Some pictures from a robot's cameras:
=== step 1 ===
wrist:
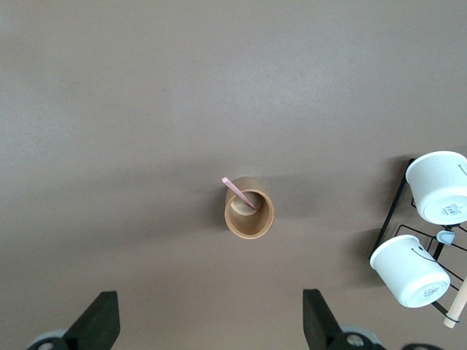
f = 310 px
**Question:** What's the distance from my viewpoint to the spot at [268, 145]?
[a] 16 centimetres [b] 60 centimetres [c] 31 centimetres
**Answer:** b

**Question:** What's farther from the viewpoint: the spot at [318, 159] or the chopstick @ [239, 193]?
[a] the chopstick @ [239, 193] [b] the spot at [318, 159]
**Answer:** b

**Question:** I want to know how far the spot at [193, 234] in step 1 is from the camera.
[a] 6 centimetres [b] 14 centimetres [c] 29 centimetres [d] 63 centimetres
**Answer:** d

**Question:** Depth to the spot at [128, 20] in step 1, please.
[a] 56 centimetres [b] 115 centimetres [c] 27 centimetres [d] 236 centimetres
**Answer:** a

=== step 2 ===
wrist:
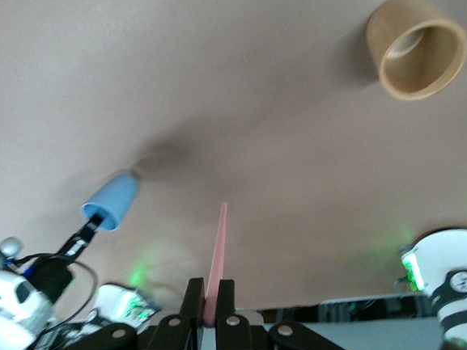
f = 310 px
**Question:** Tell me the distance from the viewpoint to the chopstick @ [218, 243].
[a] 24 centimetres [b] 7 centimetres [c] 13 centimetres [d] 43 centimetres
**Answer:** a

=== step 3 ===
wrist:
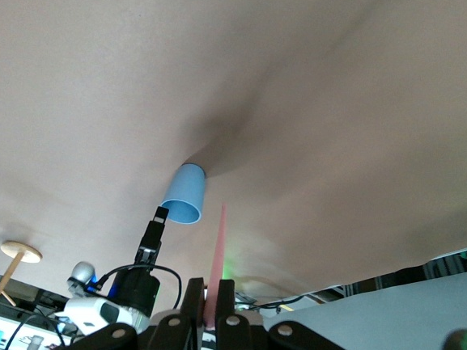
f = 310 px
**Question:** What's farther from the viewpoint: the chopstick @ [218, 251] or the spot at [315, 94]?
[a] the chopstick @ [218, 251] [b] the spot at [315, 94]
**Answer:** b

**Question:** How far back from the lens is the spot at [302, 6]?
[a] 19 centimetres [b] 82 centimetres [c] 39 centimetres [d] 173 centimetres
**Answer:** c

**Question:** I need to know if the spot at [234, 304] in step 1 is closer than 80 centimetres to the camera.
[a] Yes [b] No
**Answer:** a

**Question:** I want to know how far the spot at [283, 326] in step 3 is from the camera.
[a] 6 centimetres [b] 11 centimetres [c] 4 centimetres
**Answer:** b

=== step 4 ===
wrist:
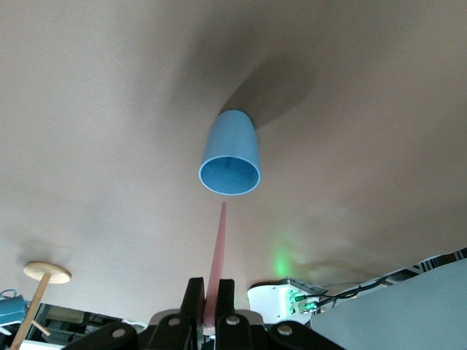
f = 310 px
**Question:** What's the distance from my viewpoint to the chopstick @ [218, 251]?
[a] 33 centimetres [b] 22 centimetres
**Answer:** b

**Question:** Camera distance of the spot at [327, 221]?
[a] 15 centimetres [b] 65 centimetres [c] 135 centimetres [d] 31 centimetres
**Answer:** b

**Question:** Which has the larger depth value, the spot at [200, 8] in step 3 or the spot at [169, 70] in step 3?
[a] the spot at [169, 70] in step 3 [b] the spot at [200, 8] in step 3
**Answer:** a

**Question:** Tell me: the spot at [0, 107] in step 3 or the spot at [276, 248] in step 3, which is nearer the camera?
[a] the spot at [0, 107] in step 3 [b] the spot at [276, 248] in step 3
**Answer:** a

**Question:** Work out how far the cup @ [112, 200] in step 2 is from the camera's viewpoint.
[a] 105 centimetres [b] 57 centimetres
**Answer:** b

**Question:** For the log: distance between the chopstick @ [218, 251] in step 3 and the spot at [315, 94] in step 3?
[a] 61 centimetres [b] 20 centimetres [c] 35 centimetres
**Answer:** c

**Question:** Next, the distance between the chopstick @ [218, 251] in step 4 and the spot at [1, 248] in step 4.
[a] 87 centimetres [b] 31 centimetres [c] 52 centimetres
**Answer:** a

